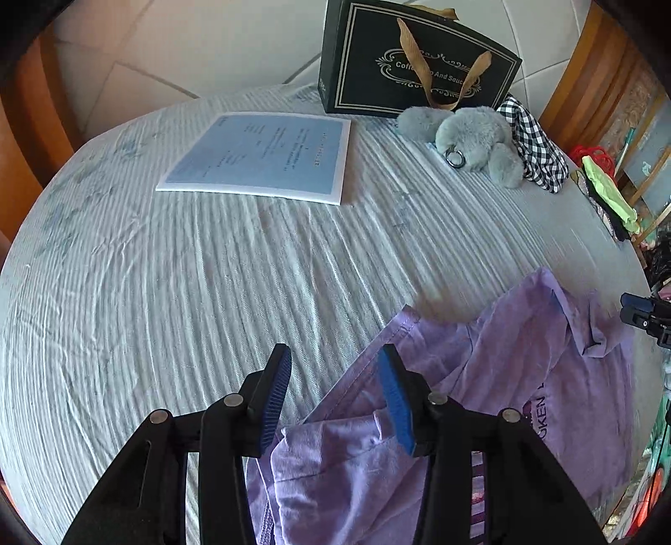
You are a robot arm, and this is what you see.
Distance between the purple T-shirt at pixel column 516, row 369 and the point at column 237, row 78 please
Reply in plain English. It comes to 71.0 cm.
Along the viewing direction, how far away is the purple T-shirt at pixel column 516, row 369? Reply in plain English. Maybe 14.9 cm.
Say which is more distant from the camera: the point at column 386, row 198 or the striped bedsheet at pixel column 168, row 294. Reply in plain English. The point at column 386, row 198 is more distant.
depth of the point at column 357, row 382
Reply in plain English. Close to 14.9 cm.
